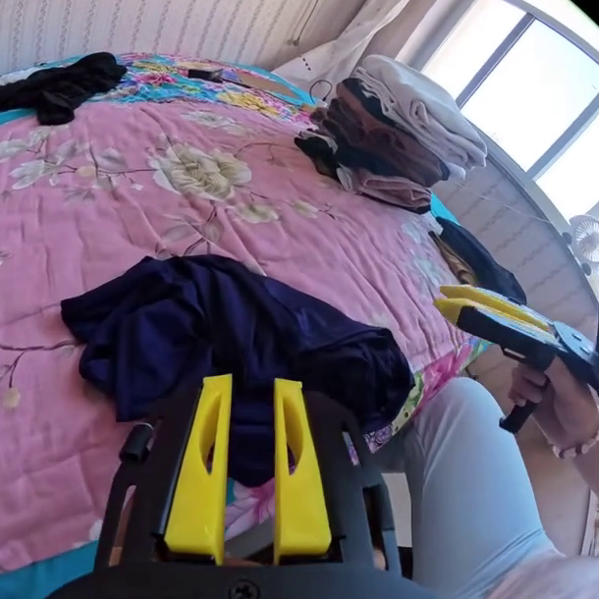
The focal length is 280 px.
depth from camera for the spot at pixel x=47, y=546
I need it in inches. 3.8
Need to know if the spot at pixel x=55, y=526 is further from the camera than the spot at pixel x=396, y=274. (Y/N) N
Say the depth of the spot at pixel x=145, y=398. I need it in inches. 7.6
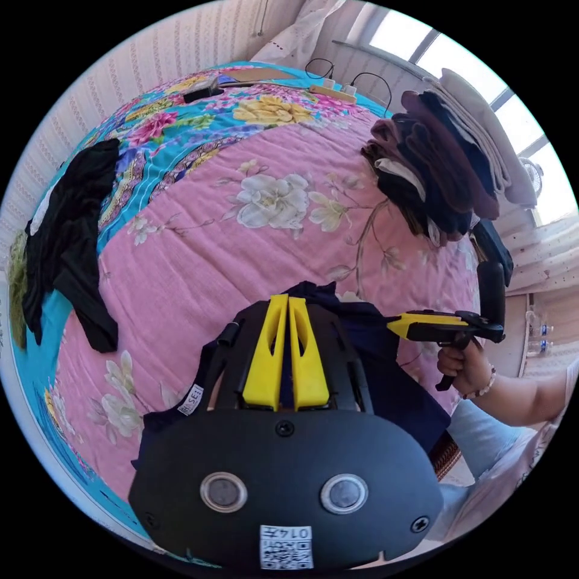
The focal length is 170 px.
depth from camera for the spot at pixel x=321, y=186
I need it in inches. 10.8
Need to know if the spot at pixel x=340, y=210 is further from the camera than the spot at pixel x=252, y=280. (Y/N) Y
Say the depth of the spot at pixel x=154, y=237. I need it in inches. 8.5
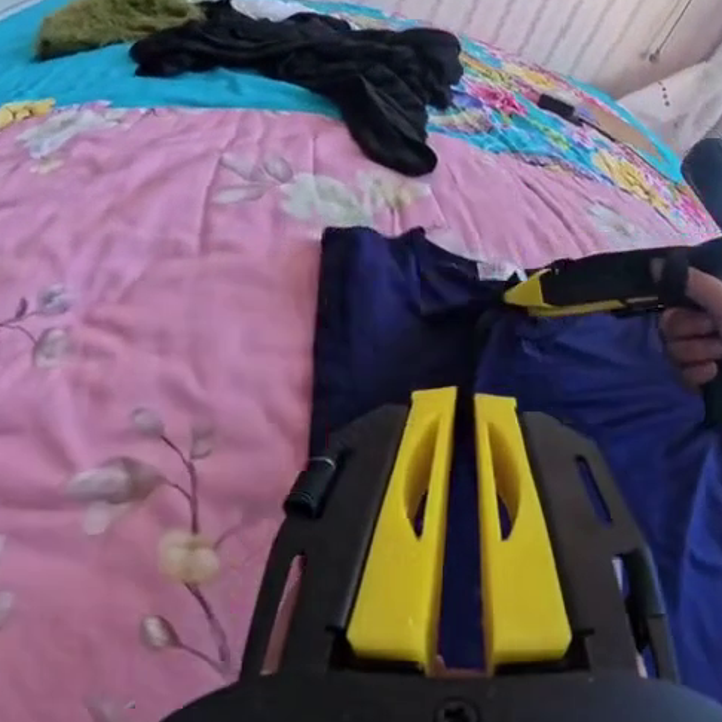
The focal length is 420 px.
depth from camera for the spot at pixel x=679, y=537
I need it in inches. 10.0
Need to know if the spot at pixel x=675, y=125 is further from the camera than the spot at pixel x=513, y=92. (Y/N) Y
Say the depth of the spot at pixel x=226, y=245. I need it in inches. 13.7
